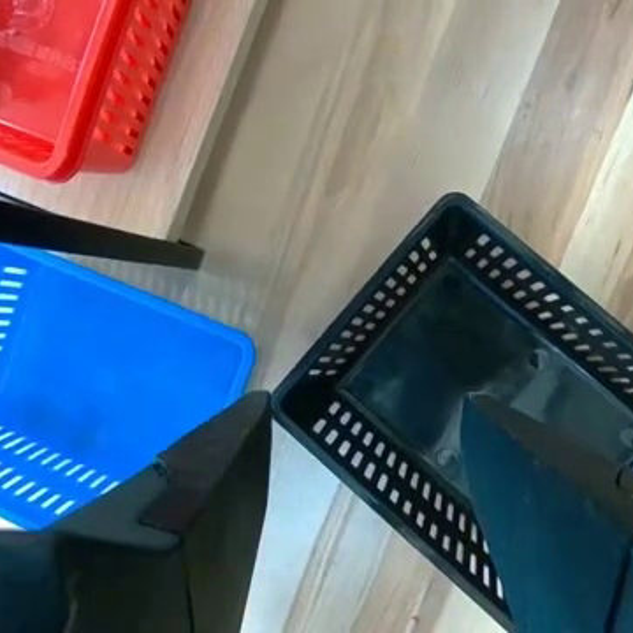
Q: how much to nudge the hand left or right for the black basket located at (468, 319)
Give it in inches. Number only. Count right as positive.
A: 2
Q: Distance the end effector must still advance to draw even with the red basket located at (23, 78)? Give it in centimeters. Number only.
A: 17
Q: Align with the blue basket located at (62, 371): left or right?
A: left
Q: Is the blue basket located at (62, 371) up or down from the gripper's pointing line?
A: down
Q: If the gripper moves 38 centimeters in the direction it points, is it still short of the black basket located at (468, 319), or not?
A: No
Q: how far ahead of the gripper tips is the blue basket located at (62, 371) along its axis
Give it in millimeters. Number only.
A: 176
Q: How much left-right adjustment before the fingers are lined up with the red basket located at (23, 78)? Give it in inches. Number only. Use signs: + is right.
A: -6
